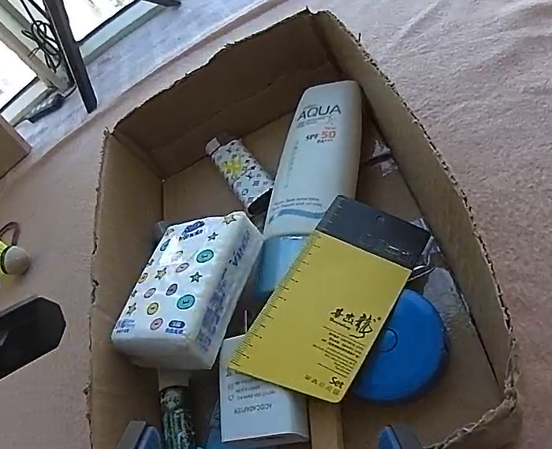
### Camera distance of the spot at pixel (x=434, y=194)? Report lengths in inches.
8.0 inches

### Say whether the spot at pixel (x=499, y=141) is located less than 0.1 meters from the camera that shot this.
No

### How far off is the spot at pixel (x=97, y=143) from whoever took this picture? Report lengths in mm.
467 millimeters

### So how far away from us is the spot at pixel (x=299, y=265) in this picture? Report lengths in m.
0.218 meters

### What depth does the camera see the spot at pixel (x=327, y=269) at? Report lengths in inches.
8.4 inches

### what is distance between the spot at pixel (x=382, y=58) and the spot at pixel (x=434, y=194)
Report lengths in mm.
170 millimeters

